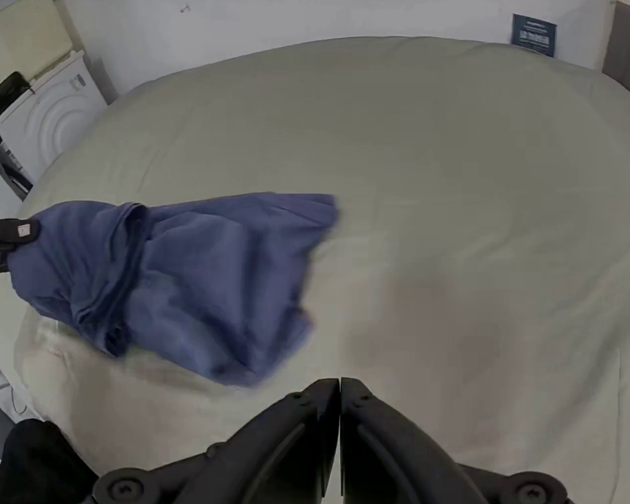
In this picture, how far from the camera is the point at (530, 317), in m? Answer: Approximately 0.179 m.
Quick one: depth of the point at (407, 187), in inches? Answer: Approximately 11.2 in.
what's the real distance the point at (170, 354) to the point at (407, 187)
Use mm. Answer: Approximately 284 mm.
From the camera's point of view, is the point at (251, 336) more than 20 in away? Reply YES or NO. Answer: NO.
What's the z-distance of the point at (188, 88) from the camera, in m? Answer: Approximately 0.712 m.
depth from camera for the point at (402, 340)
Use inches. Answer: Approximately 7.8 in.
